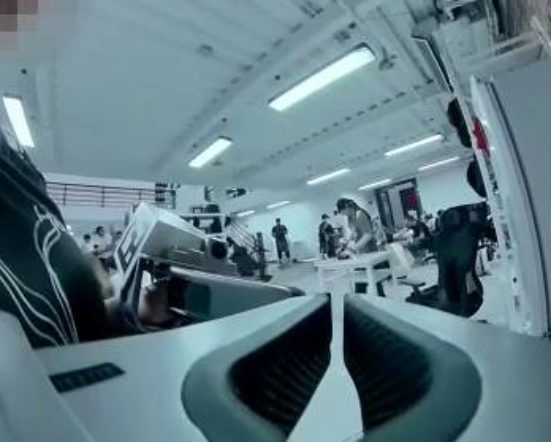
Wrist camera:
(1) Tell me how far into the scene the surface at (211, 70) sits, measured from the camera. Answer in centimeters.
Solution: Looks like 230.7 centimeters.
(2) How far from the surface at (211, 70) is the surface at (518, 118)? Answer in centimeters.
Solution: They're about 272.1 centimeters apart.
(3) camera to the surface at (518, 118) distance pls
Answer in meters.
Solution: I'd say 0.430 meters.
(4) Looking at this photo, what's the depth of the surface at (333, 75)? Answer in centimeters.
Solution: I'd say 191.8 centimeters.
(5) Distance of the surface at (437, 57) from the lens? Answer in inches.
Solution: That's 65.7 inches.
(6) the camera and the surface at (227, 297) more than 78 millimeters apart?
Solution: yes
